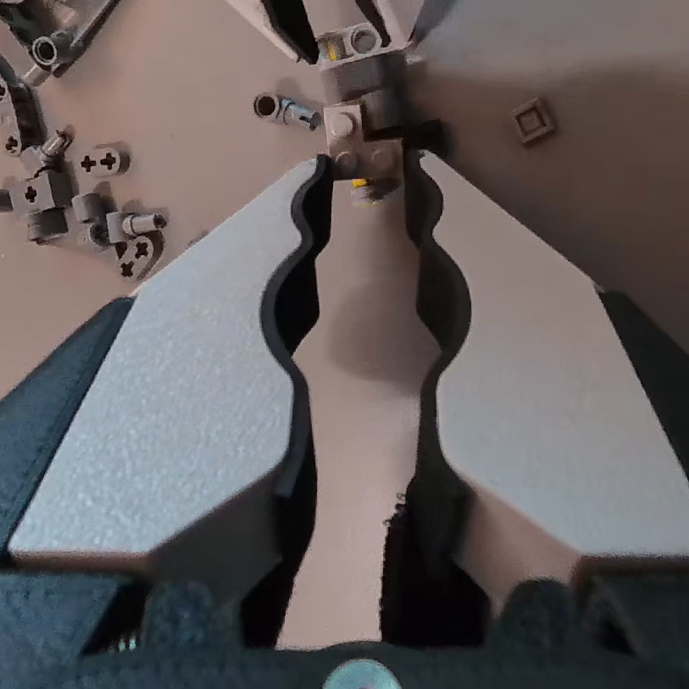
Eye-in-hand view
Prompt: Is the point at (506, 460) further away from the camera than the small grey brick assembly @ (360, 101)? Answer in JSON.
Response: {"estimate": false}

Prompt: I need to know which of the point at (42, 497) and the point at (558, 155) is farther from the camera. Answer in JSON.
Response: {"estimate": "point at (558, 155)"}

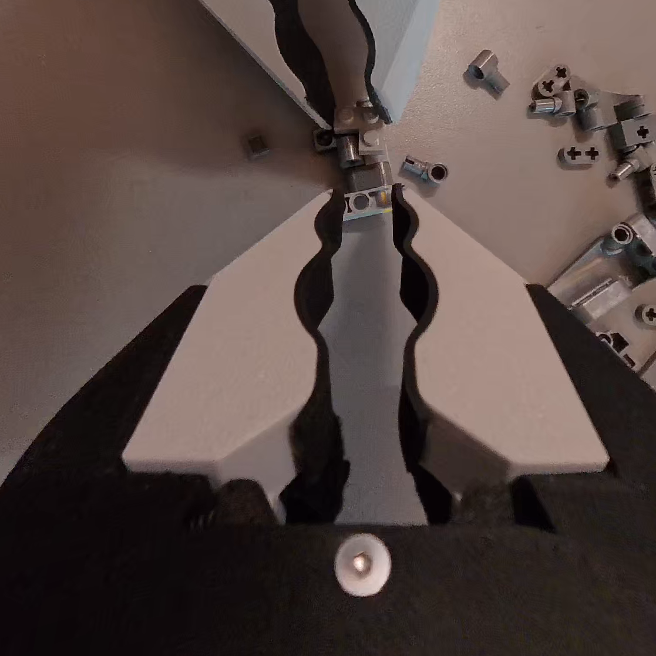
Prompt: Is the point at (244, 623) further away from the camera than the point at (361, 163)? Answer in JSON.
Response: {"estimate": false}

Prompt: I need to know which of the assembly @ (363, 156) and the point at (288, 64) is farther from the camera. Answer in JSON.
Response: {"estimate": "assembly @ (363, 156)"}

